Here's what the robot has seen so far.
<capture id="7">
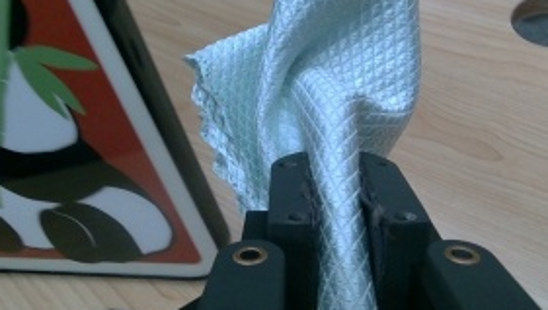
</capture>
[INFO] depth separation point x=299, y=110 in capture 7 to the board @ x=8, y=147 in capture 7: 8 centimeters
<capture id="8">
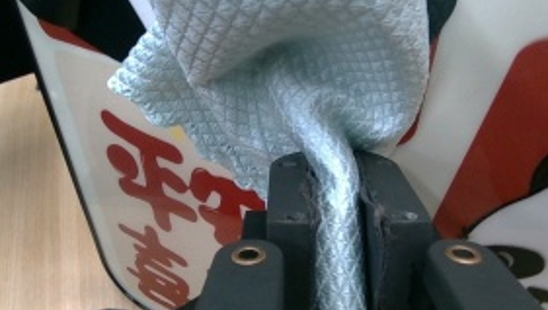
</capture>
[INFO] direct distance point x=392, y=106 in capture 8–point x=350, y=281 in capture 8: 4 centimeters
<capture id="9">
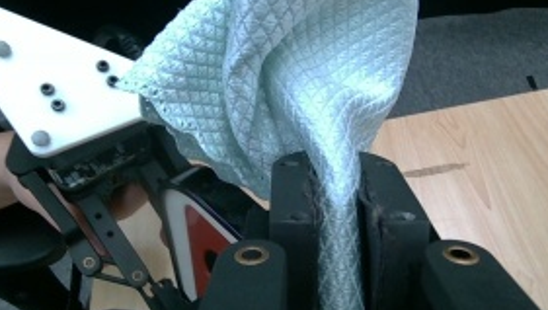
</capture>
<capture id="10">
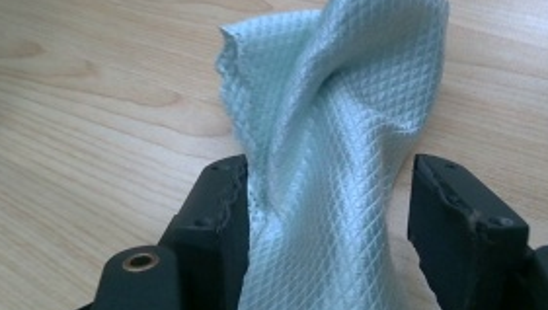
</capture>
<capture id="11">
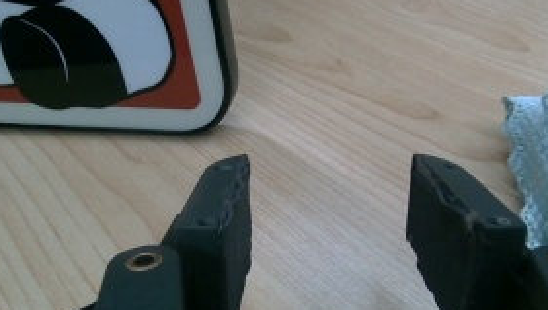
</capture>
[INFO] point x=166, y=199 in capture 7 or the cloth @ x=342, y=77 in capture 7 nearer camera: the cloth @ x=342, y=77 in capture 7
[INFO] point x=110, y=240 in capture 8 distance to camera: 22 centimeters
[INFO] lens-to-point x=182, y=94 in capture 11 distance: 17 centimeters
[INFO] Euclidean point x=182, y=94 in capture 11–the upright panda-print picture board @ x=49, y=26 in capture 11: 5 centimeters
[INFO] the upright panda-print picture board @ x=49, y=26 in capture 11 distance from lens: 16 centimeters
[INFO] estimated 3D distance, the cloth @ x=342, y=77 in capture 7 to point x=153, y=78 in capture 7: 7 centimeters
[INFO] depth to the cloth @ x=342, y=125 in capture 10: 10 centimeters
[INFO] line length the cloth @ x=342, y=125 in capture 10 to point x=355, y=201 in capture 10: 2 centimeters
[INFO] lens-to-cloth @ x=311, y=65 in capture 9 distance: 10 centimeters
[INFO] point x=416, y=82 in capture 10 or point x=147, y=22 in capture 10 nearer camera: point x=416, y=82 in capture 10
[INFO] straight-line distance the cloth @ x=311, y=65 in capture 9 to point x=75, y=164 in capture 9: 13 centimeters
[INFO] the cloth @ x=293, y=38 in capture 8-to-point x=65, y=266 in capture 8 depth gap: 19 centimeters
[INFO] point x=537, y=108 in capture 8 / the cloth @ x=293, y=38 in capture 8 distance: 5 centimeters
